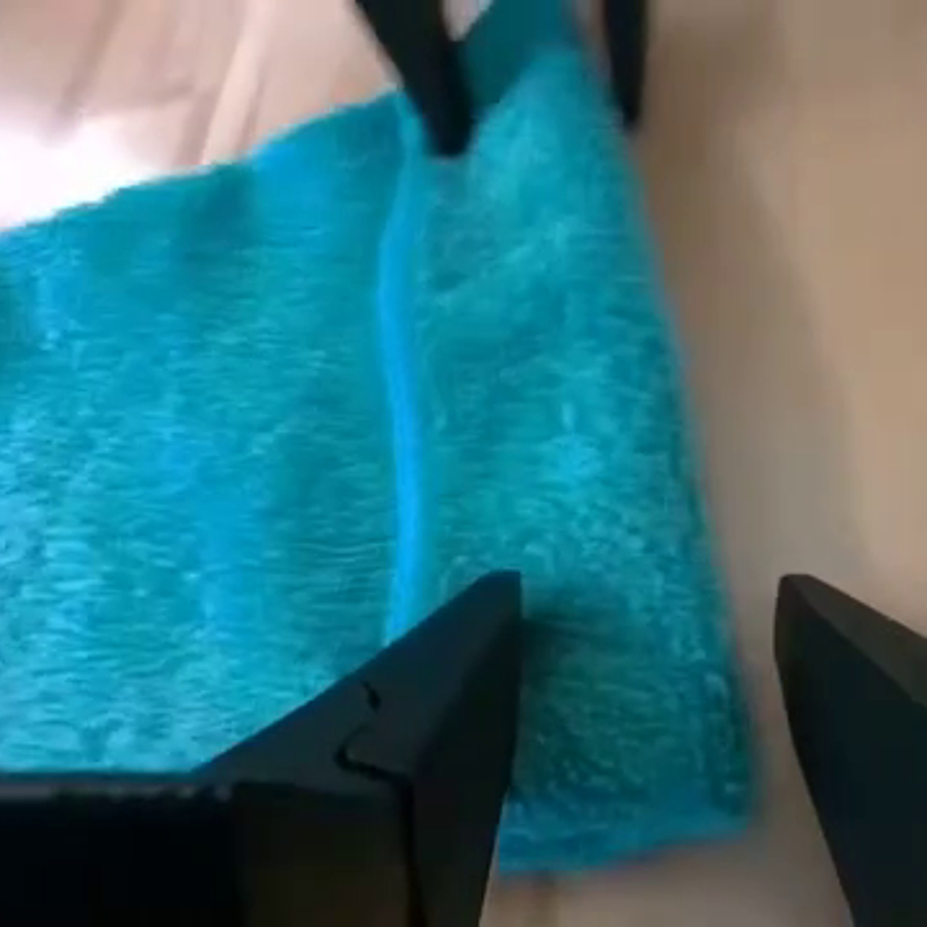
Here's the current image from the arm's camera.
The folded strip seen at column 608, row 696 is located 0.5 in from the end effector's fingertips.
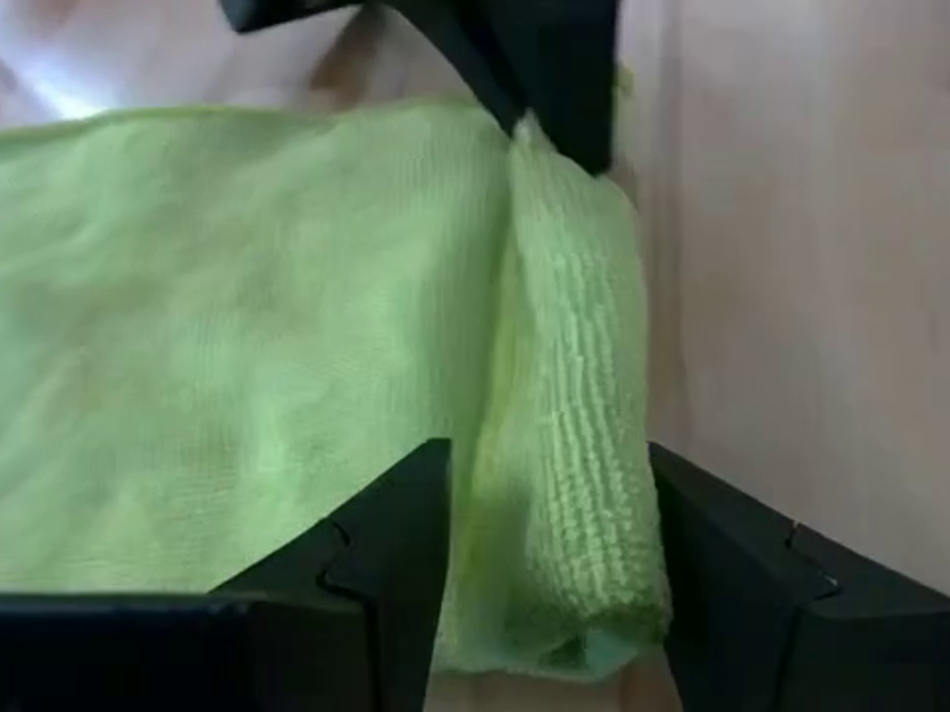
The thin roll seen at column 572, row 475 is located 0.5 in from the end effector's fingertips.
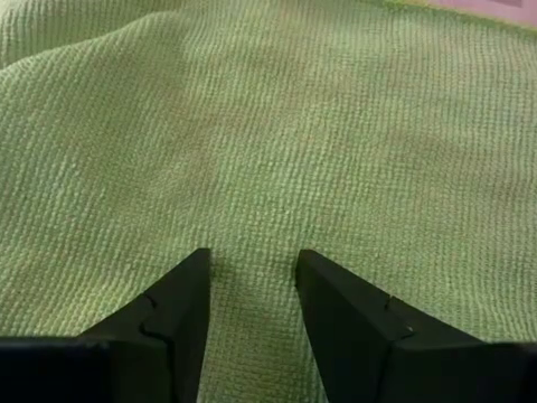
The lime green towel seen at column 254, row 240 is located 0.3 in from the end effector's fingertips.
